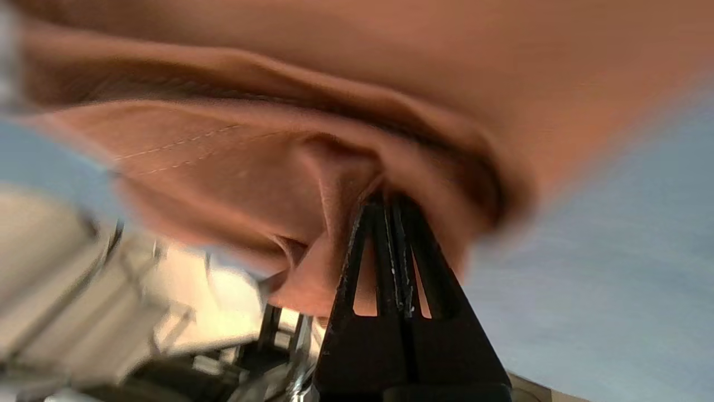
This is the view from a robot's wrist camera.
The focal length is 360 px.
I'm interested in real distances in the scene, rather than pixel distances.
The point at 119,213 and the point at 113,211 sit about 7 mm from each other.
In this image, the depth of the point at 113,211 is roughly 269 mm.
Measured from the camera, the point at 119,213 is 267 mm away.
